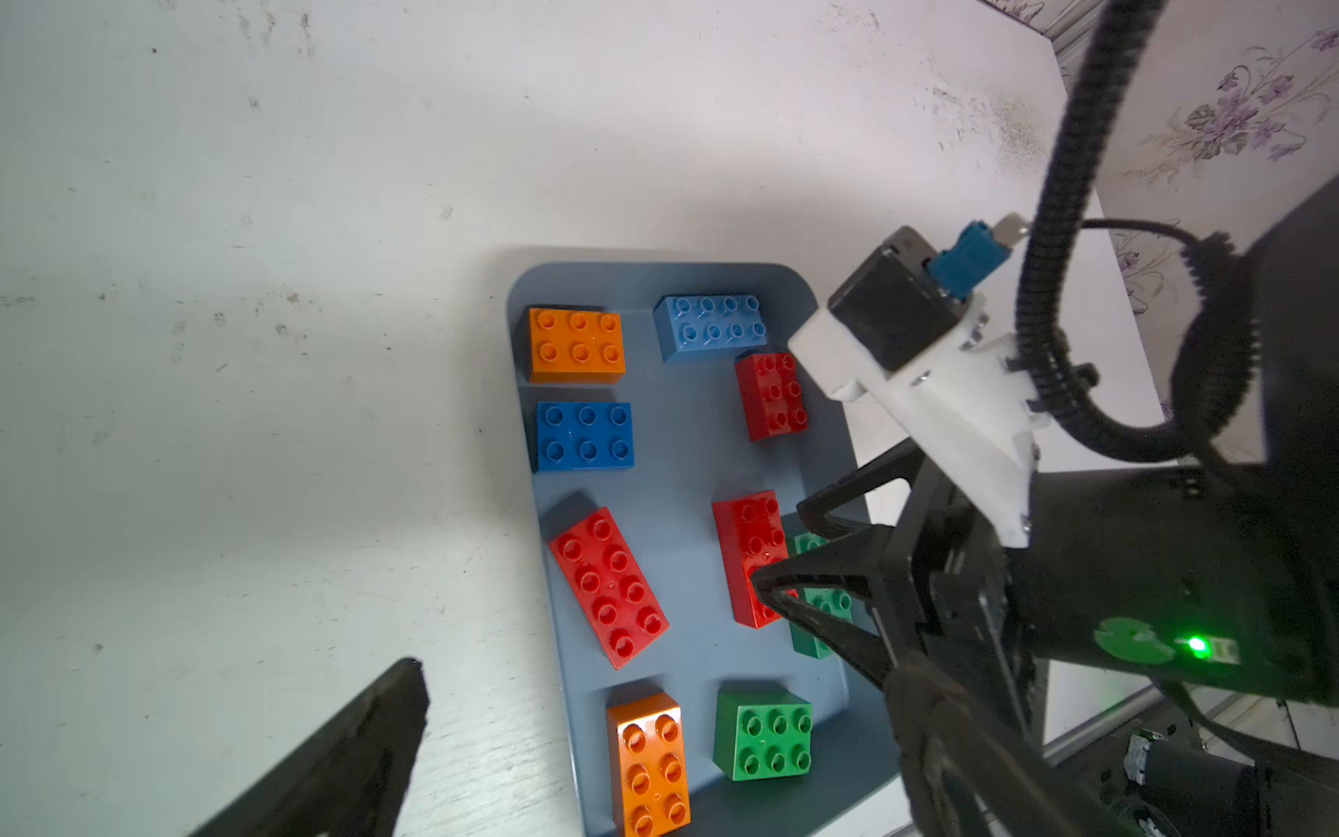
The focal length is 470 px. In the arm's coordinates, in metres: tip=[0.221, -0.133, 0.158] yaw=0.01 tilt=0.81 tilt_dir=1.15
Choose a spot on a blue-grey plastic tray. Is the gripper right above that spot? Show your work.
Blue-grey plastic tray: at (699, 460)
Going straight down, the gripper lands at: (538, 598)
Error right in the picture ≈ 0.090 m
Error up in the picture ≈ 0.068 m
Picture right, in the arm's axes = (cos(yaw), sin(yaw)) = (cos(0.01), sin(0.01)) = (1.000, 0.010)
Picture up, in the arm's axes = (-sin(yaw), cos(yaw)) = (-0.010, 1.000)
Move = error right * picture right + error up * picture up = 0.090 * (1.000, 0.010) + 0.068 * (-0.010, 1.000) = (0.089, 0.069) m
Goal = tip + move = (0.221, -0.133) + (0.089, 0.069) = (0.310, -0.064) m
Length of the move = sqrt(0.089^2 + 0.069^2) = 0.113 m
Lined up (within 0.02 m)? 0.113 >= 0.02, so no
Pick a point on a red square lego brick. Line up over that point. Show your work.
Red square lego brick: at (593, 553)
Going straight down, the gripper lands at: (538, 598)
Error right in the picture ≈ 0.022 m
Error up in the picture ≈ 0.020 m
Picture right, in the arm's axes = (cos(yaw), sin(yaw)) = (cos(0.01), sin(0.01)) = (1.000, 0.010)
Picture up, in the arm's axes = (-sin(yaw), cos(yaw)) = (-0.010, 1.000)
Move = error right * picture right + error up * picture up = 0.022 * (1.000, 0.010) + 0.020 * (-0.010, 1.000) = (0.022, 0.020) m
Goal = tip + move = (0.221, -0.133) + (0.022, 0.020) = (0.243, -0.113) m
Length of the move = sqrt(0.022^2 + 0.020^2) = 0.030 m
Lined up before moving (within 0.02 m)? 0.030 >= 0.02, so no
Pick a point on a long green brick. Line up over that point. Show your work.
Long green brick: at (764, 722)
Going straight down, the gripper lands at: (538, 598)
Error right in the picture ≈ 0.115 m
Error up in the picture ≈ -0.061 m
Picture right, in the arm's axes = (cos(yaw), sin(yaw)) = (cos(0.01), sin(0.01)) = (1.000, 0.010)
Picture up, in the arm's axes = (-sin(yaw), cos(yaw)) = (-0.010, 1.000)
Move = error right * picture right + error up * picture up = 0.115 * (1.000, 0.010) + (-0.061) * (-0.010, 1.000) = (0.116, -0.060) m
Goal = tip + move = (0.221, -0.133) + (0.116, -0.060) = (0.337, -0.193) m
Length of the move = sqrt(0.116^2 + (-0.060)^2) = 0.131 m
Lined up before moving (within 0.02 m)? 0.131 >= 0.02, so no
